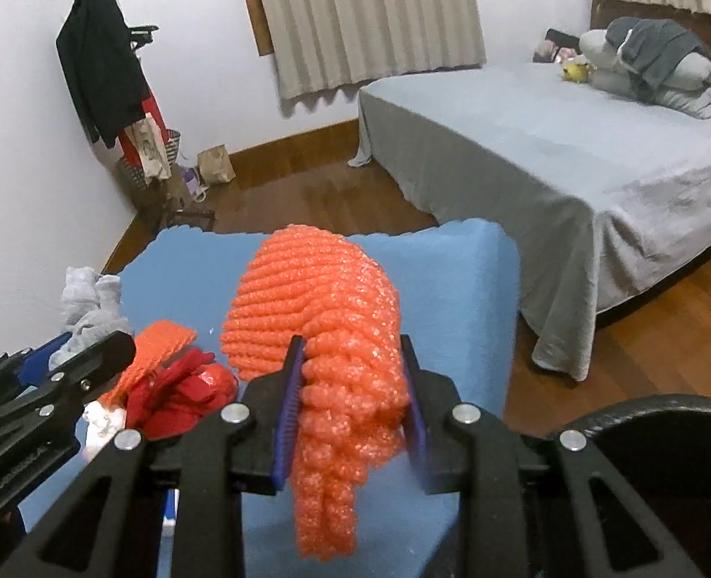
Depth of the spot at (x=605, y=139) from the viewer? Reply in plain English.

Around 0.726 meters.

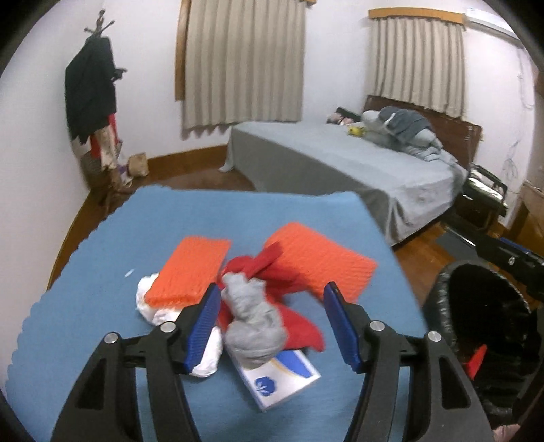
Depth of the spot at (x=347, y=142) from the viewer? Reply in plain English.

Around 1.387 meters.

